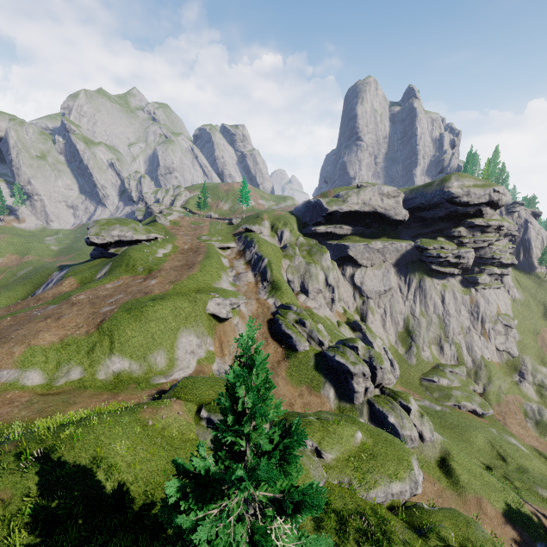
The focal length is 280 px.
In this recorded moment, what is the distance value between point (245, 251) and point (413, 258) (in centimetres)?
3998

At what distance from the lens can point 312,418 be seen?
19934 mm

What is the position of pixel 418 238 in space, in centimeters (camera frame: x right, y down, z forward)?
(3705, -905, 7059)

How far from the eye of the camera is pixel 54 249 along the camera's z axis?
3116 inches

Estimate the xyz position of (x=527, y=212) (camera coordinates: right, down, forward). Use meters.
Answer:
(73.61, -17.73, 79.81)

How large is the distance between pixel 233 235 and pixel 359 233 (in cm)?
3093

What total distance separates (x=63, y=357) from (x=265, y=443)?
28.2m

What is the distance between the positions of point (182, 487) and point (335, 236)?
6580cm

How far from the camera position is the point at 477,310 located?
6253 cm

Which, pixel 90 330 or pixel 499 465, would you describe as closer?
pixel 90 330

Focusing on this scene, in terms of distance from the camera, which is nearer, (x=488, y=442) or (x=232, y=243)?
(x=488, y=442)

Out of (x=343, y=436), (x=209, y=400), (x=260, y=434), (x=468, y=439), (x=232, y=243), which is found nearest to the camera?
(x=260, y=434)

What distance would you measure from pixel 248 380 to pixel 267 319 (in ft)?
105

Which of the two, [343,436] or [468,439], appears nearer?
[343,436]

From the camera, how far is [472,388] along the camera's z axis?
53.0 m

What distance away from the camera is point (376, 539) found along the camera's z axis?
13.8m

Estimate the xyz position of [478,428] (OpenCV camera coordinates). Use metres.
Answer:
(32.43, 24.54, 43.55)

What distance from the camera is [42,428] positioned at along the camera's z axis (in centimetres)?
1663

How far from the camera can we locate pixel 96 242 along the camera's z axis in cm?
5127

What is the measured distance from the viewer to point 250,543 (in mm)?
7466

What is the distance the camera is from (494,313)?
6243cm

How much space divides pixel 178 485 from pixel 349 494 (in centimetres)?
1327

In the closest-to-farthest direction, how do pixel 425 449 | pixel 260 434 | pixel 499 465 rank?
pixel 260 434 → pixel 425 449 → pixel 499 465
